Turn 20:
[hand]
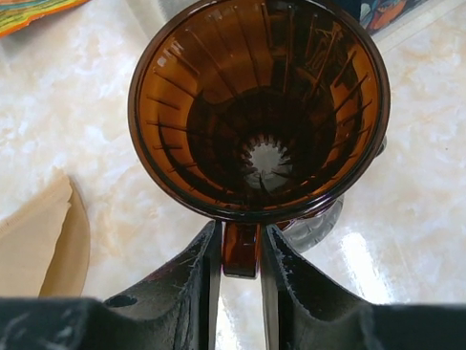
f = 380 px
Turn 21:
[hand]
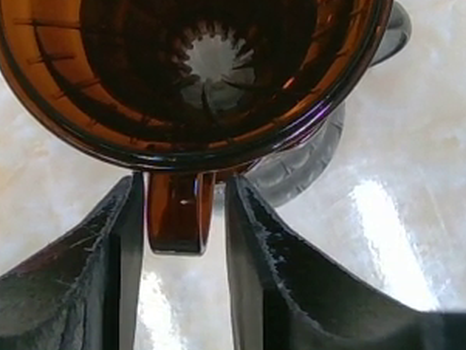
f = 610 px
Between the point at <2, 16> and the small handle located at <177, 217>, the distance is 6.5 cm.
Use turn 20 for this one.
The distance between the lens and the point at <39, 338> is 3.2 cm.
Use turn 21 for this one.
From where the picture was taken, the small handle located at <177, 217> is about 14.5 cm away.
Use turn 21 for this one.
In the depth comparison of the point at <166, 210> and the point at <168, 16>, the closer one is the point at <166, 210>.
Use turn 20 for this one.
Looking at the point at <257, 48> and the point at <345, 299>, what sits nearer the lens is the point at <345, 299>.
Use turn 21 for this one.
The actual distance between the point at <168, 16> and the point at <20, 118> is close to 15.5 cm.
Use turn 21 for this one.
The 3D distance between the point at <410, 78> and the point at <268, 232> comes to 23.2 cm.
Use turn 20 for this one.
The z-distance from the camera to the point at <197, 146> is 18.3 cm.
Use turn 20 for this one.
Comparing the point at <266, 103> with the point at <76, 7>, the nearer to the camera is the point at <266, 103>.
